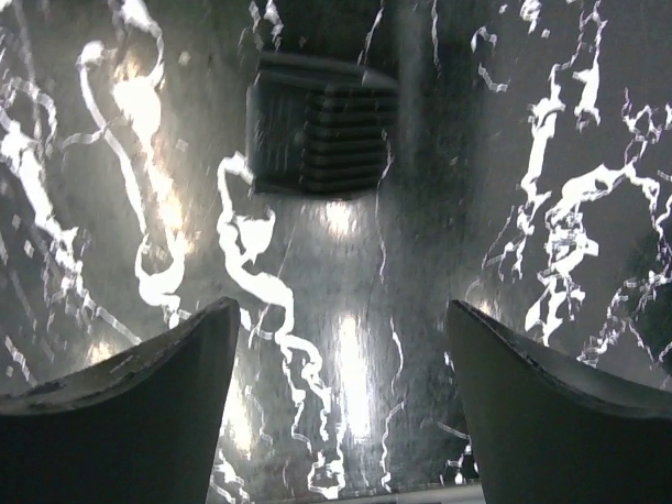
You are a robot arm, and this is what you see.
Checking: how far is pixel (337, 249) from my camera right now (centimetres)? 18.2 cm
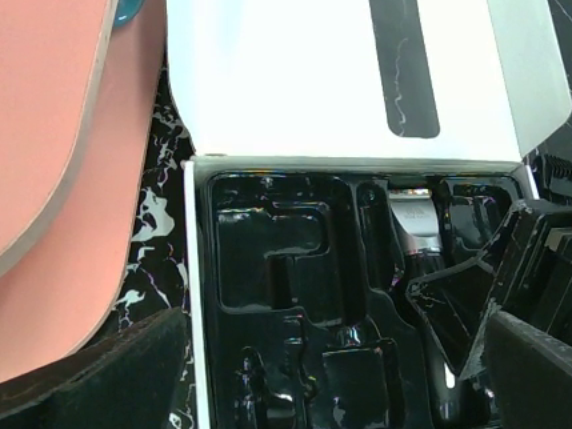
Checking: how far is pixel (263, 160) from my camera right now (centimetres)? 37.0 cm
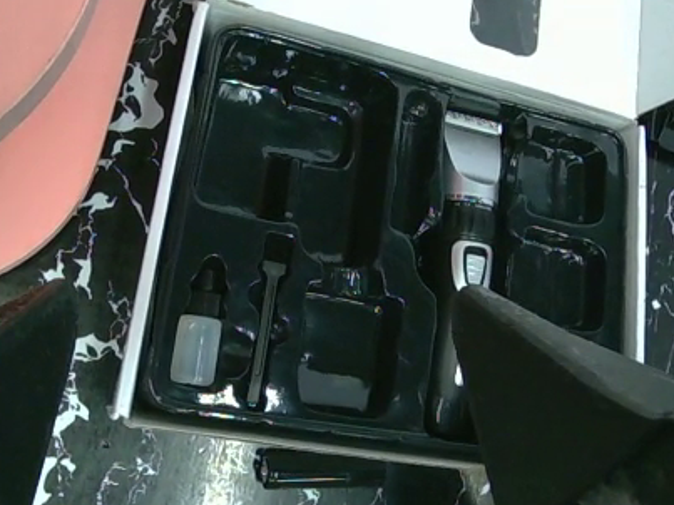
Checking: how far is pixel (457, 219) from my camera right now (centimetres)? 36.0 cm
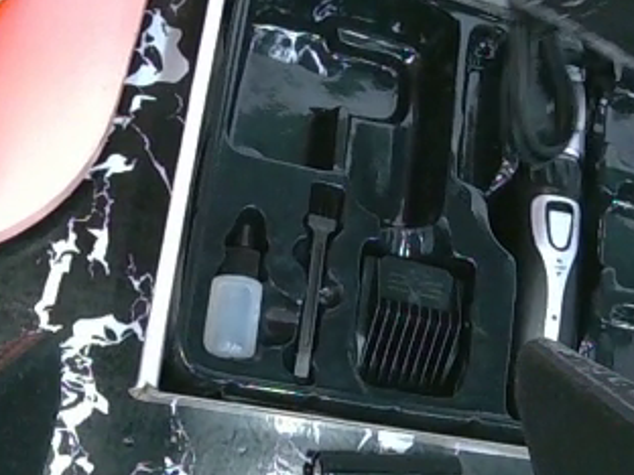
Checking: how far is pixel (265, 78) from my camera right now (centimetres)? 38.7 cm
